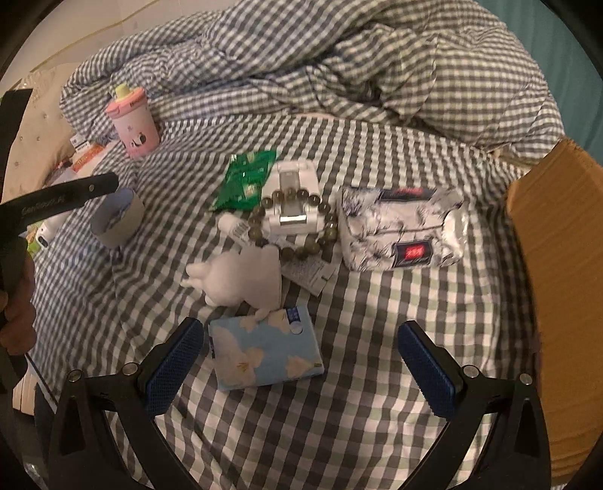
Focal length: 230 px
Which is further off, the point at (182, 332) or the point at (149, 184)?
a. the point at (182, 332)
b. the point at (149, 184)
Answer: b
How far does the camera sit from the point at (256, 332)?
a. 153 millimeters
b. 281 millimeters
Answer: a
Report the depth value at the point at (261, 431).
a. 130 millimeters
b. 248 millimeters
c. 473 millimeters
d. 900 millimeters
Answer: a
Would you say the point at (255, 443) sits under 300 millimeters away from the camera?
a. Yes
b. No
Answer: a
